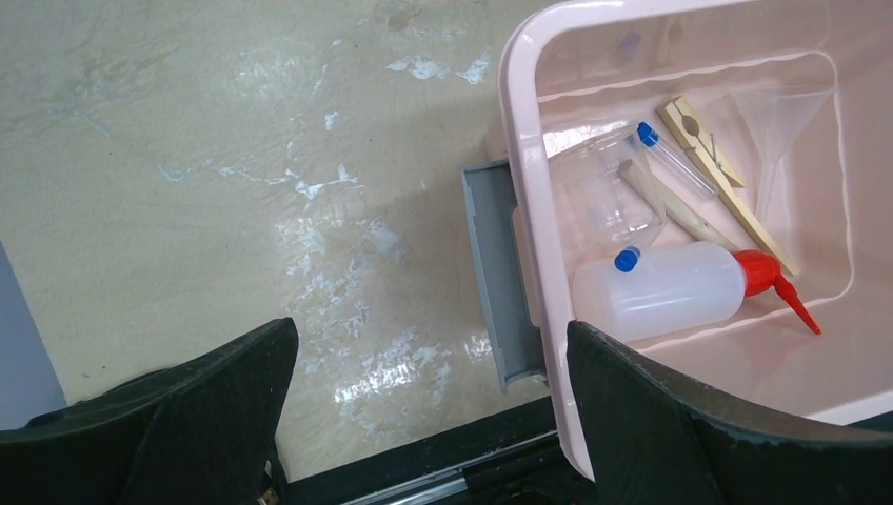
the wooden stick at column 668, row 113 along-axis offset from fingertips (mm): 217
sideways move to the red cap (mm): 227 to the right
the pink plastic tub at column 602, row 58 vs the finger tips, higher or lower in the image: higher
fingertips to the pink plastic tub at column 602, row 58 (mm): 169
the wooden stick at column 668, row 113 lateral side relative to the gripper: right
